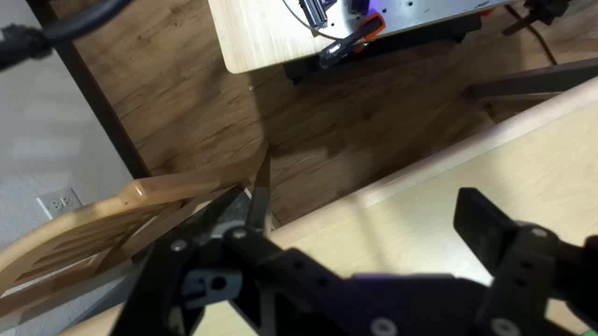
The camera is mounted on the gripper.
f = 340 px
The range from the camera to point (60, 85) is 46.4 inches.
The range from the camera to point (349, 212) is 21.8 inches.
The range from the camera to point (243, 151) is 55.2 inches.
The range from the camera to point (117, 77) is 54.6 inches.
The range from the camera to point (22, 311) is 24.6 inches.
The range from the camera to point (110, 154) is 49.6 inches.
